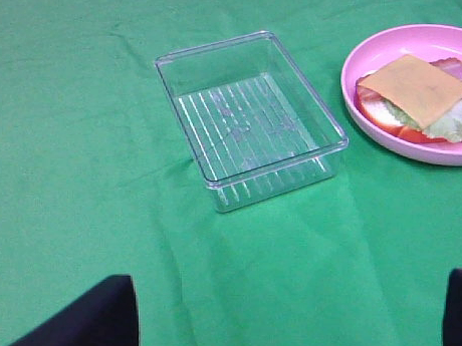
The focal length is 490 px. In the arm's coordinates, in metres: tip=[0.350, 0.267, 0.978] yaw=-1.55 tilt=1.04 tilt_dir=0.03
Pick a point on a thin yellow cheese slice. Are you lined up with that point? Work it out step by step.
Thin yellow cheese slice: pixel (413, 83)
Where the gripper would land if lowered straight down: below the image
Error right in the image ~ 0.131 m
Error up in the image ~ 0.342 m
Image right, in the arm's axes = (cos(yaw), sin(yaw)) = (cos(-1.55), sin(-1.55)) = (0.021, -1.000)
Image up, in the arm's axes = (-sin(yaw), cos(yaw)) = (1.000, 0.021)
Move = error right * image right + error up * image up = 0.131 * (0.021, -1.000) + 0.342 * (1.000, 0.021) = (0.345, -0.124) m
Goal = tip + move = (0.350, 0.267) + (0.345, -0.124) = (0.695, 0.143) m
Length of the move = sqrt(0.345**2 + (-0.124)**2) = 0.367 m
Lined up (within 0.02 m)? 0.367 >= 0.02, so no
